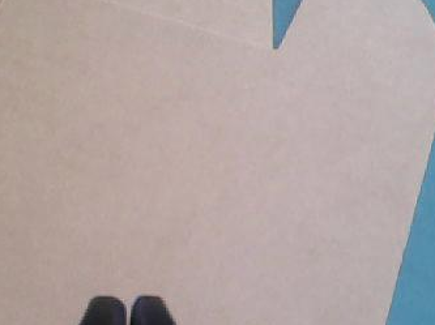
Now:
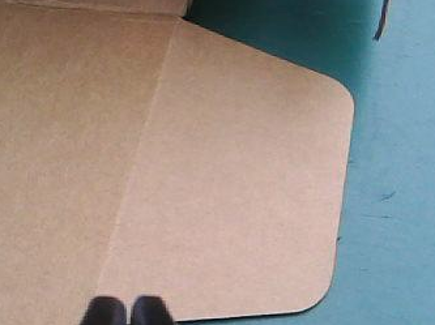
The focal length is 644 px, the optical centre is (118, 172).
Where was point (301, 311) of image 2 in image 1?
out of view
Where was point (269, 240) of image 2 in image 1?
out of view
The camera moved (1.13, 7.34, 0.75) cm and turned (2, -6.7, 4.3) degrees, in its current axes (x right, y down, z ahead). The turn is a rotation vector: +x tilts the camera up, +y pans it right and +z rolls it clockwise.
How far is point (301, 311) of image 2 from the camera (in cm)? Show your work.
Match in image 1: out of view, so can't triangulate
Depth by eye ~ 27.3 cm
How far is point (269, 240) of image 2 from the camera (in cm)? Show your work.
Match in image 1: out of view, so can't triangulate
Depth by eye ~ 29.1 cm
